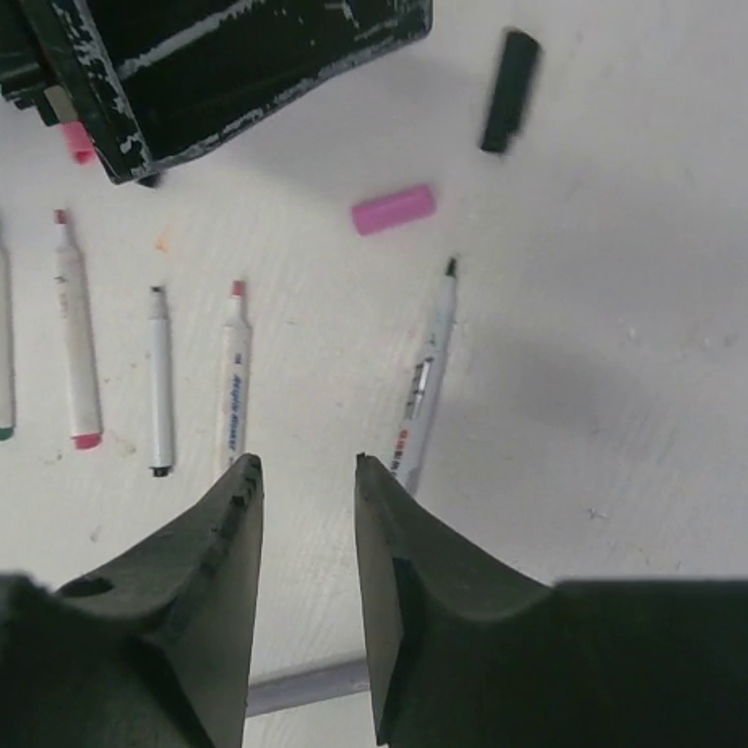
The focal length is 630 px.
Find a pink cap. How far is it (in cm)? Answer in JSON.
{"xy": [412, 203], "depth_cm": 24.1}
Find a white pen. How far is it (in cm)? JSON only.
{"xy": [83, 396], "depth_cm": 29.6}
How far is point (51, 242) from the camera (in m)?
0.303
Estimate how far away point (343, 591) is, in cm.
26.9
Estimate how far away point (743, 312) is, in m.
0.216
